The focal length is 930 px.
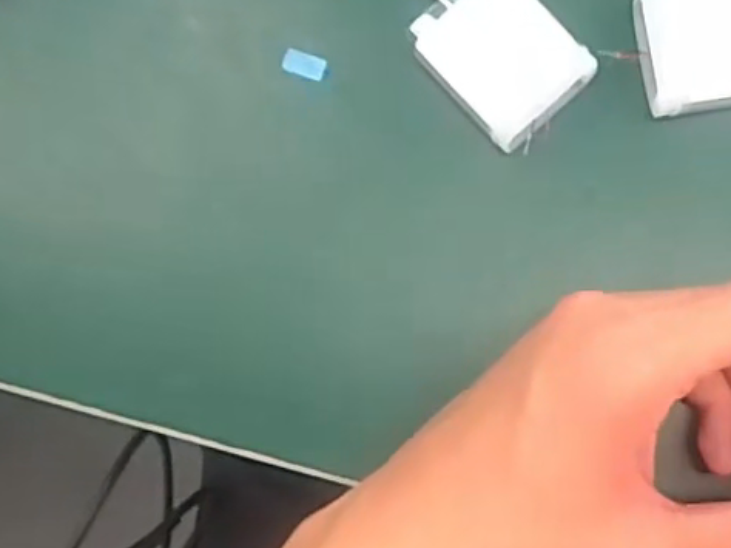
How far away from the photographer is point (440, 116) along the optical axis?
0.32m

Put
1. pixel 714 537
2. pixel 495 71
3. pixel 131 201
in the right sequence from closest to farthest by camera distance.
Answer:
pixel 714 537, pixel 495 71, pixel 131 201

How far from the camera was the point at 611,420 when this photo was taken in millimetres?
234

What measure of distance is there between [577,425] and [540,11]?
14.1 cm

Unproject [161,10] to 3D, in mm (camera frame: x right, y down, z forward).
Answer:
(-71, -93, 341)

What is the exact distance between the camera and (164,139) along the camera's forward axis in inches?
13.18

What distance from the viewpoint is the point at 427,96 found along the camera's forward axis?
0.32 meters

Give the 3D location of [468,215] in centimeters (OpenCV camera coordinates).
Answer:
(3.6, -2.0, 31.6)

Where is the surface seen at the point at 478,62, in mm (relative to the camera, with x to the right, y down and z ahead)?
(38, -69, 302)

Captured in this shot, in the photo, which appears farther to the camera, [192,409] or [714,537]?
[192,409]

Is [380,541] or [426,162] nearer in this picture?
[380,541]

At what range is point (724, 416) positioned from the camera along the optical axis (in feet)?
0.92

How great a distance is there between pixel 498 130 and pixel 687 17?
7.0 cm

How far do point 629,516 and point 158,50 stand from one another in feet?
0.74

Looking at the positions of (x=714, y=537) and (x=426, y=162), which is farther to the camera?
(x=426, y=162)

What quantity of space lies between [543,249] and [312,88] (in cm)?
9.7

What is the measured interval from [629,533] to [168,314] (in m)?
0.17

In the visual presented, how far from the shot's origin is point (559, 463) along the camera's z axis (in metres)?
0.24

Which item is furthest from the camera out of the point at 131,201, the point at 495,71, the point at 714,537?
the point at 131,201

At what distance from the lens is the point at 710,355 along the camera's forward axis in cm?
23.1

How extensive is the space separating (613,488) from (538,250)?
98 mm

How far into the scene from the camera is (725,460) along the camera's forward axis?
27.9 cm

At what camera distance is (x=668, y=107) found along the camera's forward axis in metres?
0.29
